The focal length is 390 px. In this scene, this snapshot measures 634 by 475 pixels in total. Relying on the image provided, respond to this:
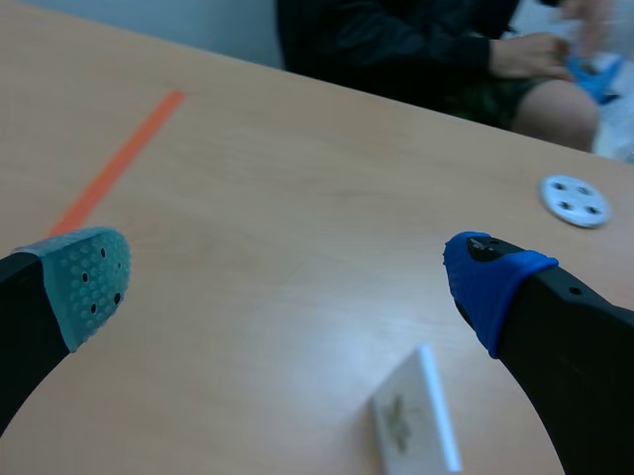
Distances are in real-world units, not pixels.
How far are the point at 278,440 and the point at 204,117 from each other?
1.157ft

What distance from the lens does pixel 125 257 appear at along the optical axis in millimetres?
104

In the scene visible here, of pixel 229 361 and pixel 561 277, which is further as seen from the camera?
pixel 229 361

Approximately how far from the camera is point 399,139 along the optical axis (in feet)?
1.581

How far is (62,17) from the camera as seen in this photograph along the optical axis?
1.729 feet

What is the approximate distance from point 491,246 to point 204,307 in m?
0.270

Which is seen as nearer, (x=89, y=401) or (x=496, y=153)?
(x=89, y=401)

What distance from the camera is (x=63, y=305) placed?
0.085 meters

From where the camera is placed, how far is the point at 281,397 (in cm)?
28.8

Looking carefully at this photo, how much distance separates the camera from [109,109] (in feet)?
1.431

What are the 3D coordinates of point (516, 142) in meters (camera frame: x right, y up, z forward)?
(0.259, 0.125, 0.514)

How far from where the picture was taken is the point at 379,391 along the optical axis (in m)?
0.289

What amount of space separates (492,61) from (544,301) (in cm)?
67.3

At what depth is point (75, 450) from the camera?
0.249 meters

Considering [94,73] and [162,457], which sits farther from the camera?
[94,73]

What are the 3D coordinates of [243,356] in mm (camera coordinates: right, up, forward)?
(-62, -94, 301)

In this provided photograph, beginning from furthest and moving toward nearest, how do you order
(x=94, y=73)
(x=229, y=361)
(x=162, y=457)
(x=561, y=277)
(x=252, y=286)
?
(x=94, y=73) > (x=252, y=286) > (x=229, y=361) > (x=162, y=457) > (x=561, y=277)

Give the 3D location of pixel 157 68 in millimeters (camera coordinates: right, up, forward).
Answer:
(-213, 214, 492)

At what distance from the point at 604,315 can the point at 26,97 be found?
550 millimetres

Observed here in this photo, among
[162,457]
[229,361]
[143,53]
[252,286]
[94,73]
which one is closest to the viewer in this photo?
[162,457]

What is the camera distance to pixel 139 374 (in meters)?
0.282

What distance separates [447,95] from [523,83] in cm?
12.2

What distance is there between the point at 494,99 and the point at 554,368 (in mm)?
670
